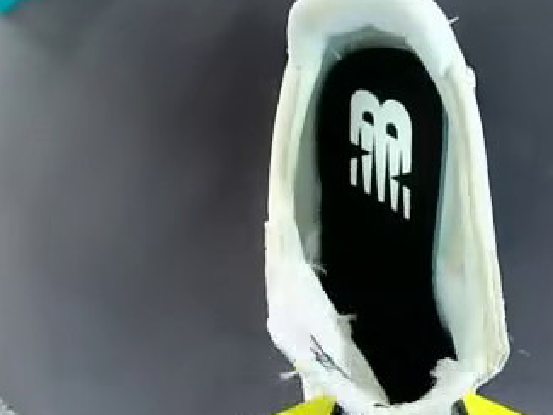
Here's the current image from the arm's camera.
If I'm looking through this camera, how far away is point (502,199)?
0.174 meters
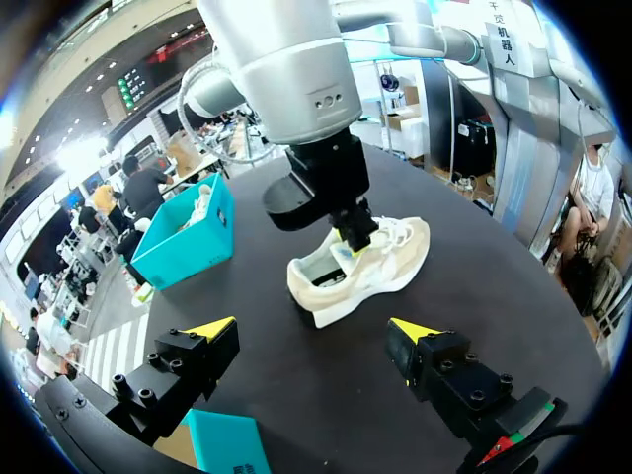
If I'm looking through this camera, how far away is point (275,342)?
0.337 meters
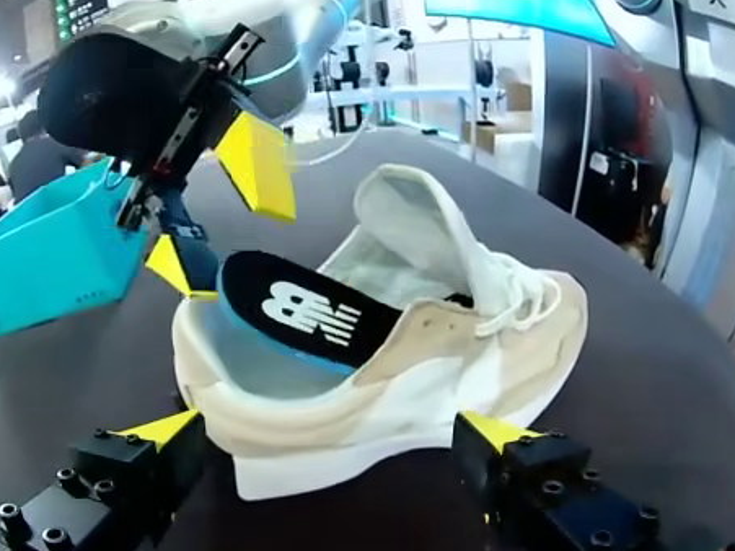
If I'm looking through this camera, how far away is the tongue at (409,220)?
0.165 meters
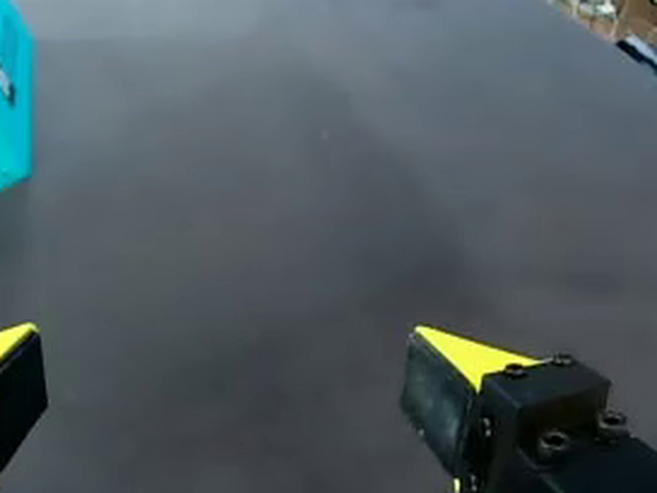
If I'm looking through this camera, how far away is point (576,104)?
0.444 meters
